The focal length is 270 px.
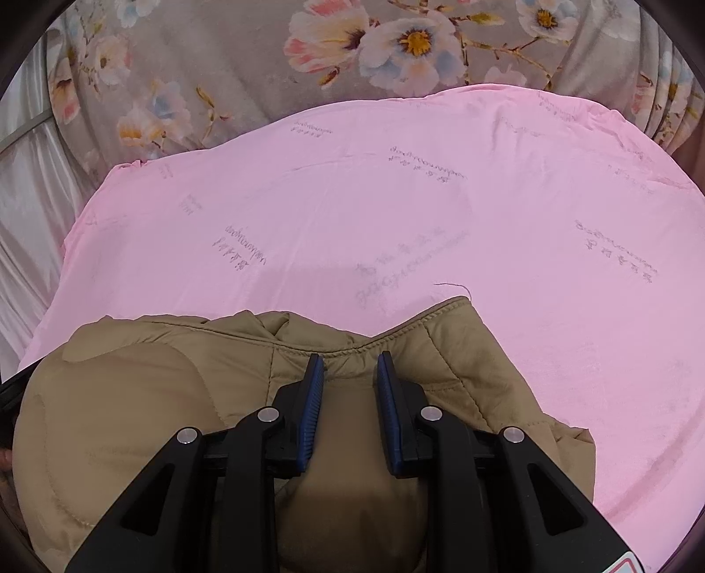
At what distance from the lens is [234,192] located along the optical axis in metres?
0.332

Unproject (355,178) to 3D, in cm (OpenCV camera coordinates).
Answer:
(0.1, -12.6, 27.5)

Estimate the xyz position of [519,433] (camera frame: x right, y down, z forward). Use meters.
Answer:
(0.049, 0.041, 0.063)

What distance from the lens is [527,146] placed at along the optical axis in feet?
0.896

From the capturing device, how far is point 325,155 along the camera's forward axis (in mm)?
332

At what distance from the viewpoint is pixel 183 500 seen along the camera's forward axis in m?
0.039

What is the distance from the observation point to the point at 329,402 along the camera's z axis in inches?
4.27

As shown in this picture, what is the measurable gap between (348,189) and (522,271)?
18.4 centimetres

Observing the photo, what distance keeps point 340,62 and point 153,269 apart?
0.497 meters

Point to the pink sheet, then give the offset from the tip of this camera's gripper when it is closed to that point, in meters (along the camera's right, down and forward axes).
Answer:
[440, 211], offset (0.070, -0.106, 0.082)

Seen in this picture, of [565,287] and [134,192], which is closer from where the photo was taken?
[565,287]

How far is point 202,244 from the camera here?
26.0cm

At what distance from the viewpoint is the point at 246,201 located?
0.997 ft

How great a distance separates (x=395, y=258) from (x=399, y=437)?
132 millimetres

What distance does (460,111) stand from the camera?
37.7cm

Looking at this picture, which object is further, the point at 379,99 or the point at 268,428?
the point at 379,99

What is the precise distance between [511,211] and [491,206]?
18 millimetres

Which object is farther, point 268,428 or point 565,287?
point 565,287
